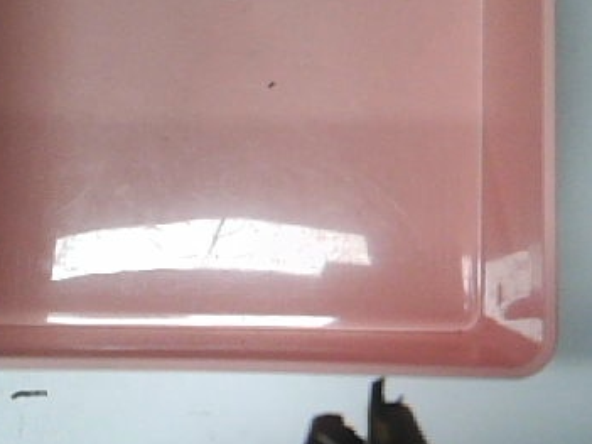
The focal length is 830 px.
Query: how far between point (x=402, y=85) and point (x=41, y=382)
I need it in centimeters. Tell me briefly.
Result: The distance is about 20.4 cm.
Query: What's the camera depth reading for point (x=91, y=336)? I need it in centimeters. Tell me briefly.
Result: That's 35.5 cm.
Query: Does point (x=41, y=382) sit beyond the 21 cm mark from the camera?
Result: yes
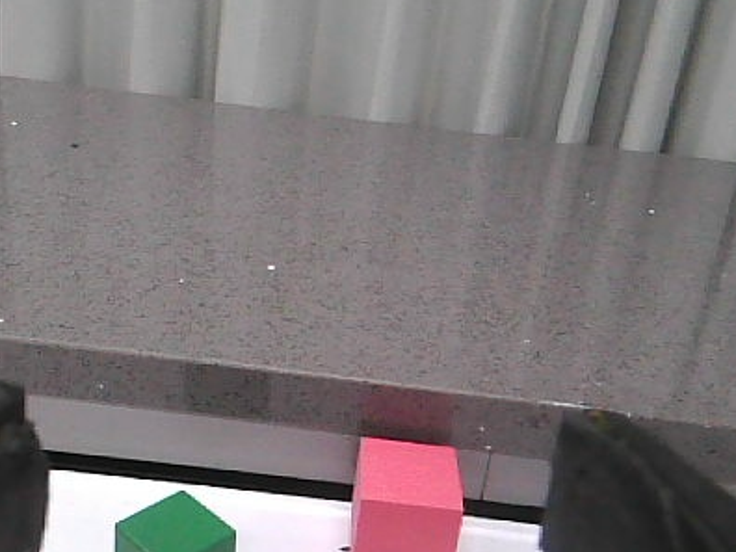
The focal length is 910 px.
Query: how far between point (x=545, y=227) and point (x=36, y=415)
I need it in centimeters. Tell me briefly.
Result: The distance is about 49.0 cm.
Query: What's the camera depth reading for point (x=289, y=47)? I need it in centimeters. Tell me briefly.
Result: That's 112.9 cm.
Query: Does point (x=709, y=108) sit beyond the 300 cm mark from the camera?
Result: no
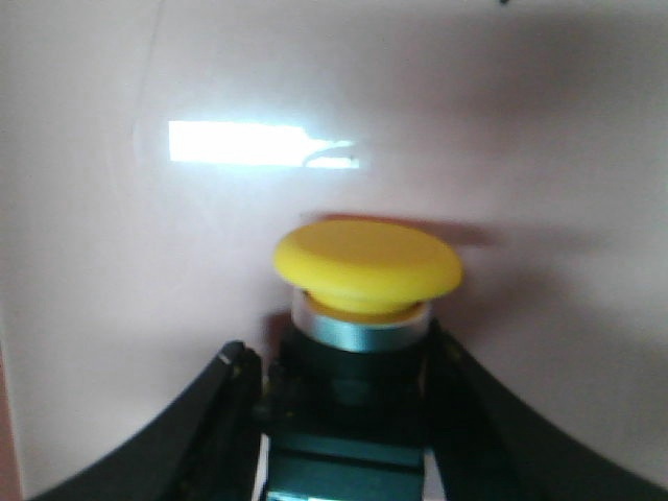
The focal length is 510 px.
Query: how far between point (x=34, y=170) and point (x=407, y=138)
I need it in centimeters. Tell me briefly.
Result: The distance is about 9.8 cm.
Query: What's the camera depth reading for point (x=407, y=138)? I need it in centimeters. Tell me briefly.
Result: That's 12.6 cm.
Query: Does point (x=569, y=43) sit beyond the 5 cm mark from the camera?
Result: yes
